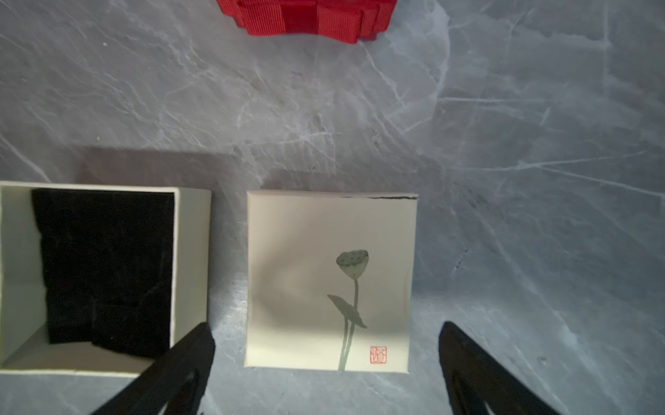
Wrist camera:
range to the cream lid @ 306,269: 11.9 cm.
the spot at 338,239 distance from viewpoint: 11.9 cm.
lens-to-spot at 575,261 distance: 14.3 cm.
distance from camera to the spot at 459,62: 13.9 cm.
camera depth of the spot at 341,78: 13.9 cm.
